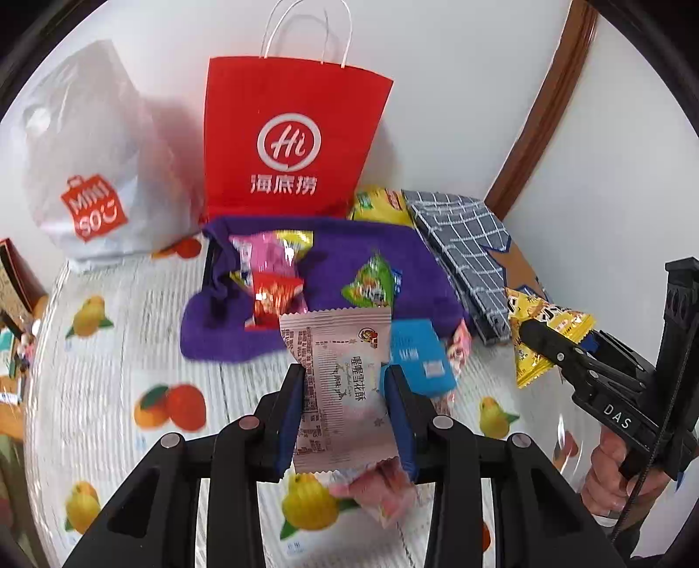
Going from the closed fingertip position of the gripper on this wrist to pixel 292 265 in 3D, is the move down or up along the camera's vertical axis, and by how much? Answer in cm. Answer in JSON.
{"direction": "up", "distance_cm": 7.9}

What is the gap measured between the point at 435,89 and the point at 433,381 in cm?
50.0

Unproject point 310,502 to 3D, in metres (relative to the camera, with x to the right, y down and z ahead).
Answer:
(-0.031, 0.179, 0.192)

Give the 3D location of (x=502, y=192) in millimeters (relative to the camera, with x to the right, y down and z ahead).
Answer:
(425, -301, 587)

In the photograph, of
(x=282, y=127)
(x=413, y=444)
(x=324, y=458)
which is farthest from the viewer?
(x=282, y=127)

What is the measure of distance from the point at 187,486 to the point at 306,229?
388 millimetres

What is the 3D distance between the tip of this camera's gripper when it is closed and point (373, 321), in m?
0.030

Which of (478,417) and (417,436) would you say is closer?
(417,436)

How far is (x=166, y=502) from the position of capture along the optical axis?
40mm

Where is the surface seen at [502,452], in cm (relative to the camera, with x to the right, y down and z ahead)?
(4.9, 4.6, 6.3)

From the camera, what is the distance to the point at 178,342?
0.843 feet

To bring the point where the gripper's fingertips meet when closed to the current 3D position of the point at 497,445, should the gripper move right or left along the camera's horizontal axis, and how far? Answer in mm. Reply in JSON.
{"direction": "right", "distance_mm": 49}

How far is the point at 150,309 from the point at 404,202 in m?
0.476

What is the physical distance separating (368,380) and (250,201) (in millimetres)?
335

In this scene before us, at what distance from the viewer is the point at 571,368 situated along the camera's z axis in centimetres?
11.7

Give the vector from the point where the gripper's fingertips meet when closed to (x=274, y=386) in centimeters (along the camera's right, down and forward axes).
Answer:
(-7.1, 5.0, 12.9)

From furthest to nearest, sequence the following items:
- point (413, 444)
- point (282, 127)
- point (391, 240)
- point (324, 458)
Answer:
1. point (391, 240)
2. point (282, 127)
3. point (324, 458)
4. point (413, 444)

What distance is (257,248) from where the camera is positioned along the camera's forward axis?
28.6 centimetres

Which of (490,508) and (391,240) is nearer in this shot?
(490,508)

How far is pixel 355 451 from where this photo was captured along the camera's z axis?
0.114 m

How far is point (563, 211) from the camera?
457 mm

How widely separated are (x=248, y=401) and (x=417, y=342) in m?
0.180

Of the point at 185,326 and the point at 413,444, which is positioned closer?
the point at 413,444

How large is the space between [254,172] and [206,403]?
0.958 feet

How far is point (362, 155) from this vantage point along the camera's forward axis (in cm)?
33.9

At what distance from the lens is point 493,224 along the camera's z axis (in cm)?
51.5

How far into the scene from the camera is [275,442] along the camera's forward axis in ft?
0.227
